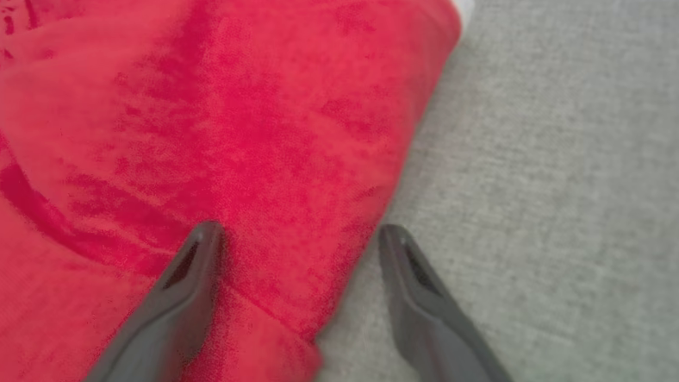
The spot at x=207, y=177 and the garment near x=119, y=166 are 22 millimetres apart.
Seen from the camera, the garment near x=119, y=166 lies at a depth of 103 millimetres.
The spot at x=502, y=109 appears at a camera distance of 117 millimetres.
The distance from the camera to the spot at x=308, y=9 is 115 millimetres.
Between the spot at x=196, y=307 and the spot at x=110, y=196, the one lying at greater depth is the spot at x=110, y=196.
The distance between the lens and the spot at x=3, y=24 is 126 millimetres.
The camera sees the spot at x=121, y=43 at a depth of 110 millimetres.
